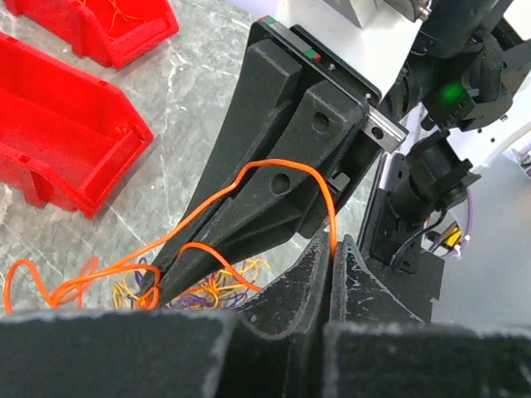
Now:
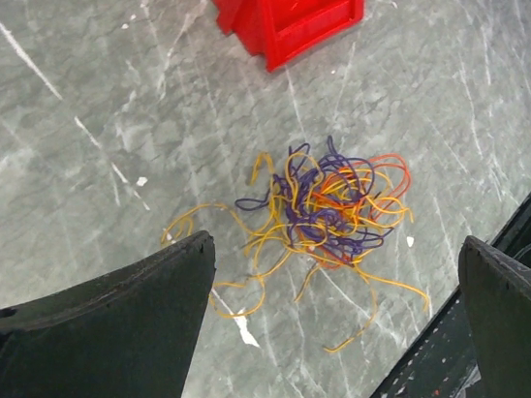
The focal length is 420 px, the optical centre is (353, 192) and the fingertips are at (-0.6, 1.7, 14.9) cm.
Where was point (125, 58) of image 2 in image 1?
out of view
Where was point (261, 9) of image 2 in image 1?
[50, 179]
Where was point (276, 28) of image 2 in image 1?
[77, 183]
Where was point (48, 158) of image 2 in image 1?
out of view
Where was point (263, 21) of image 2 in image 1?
[58, 187]
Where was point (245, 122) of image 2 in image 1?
[92, 266]
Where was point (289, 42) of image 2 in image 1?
[96, 185]
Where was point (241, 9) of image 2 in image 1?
[37, 184]
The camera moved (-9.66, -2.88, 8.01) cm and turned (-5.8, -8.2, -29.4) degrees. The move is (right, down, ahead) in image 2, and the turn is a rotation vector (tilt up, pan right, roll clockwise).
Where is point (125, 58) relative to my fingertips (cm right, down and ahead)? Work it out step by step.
Same point in image 1: out of view, so can't triangulate
Estimated depth ≈ 31.3 cm
Right of the camera ≈ -17.2 cm
Down from the camera ≈ -10.1 cm
From the fingertips = (right, down, depth) − fingertips = (-17.2, -10.1, 31.3) − (-0.6, 1.7, 14.9) = (-16.6, -11.8, 16.4) cm
Would closing now pinch that exact spot? no
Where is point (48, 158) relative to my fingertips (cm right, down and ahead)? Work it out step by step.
Same point in image 1: out of view, so can't triangulate
Estimated depth ≈ 27.7 cm
Right of the camera ≈ -20.4 cm
Down from the camera ≈ -2.3 cm
From the fingertips = (right, down, depth) − fingertips = (-20.4, -2.3, 27.7) − (-0.6, 1.7, 14.9) = (-19.8, -4.0, 12.8) cm
Would closing now pinch that exact spot? no
